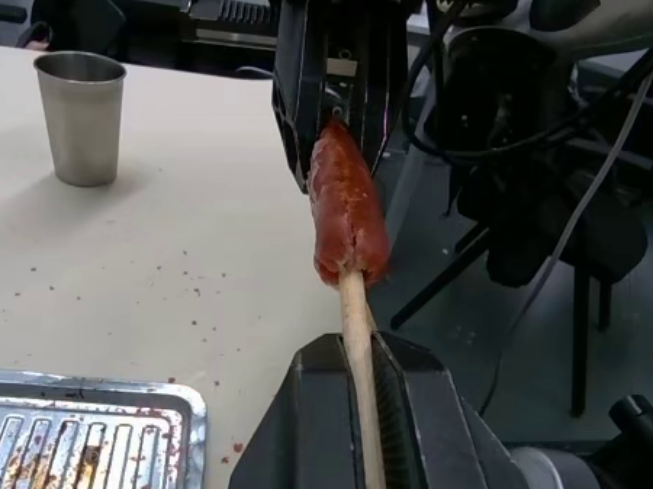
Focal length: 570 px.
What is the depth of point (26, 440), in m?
0.255
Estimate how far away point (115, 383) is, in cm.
28.3
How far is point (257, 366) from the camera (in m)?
0.324
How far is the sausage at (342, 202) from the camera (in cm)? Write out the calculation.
Physical size ~ 1.6 cm
Opposite edges: (311, 205), (377, 200)
Size in the image = sqrt((377 - 311)**2 + (205 - 200)**2) = 66 px
Depth = focal length * physical size / size in the image = 570 * 1.6 / 66 = 13.8 cm
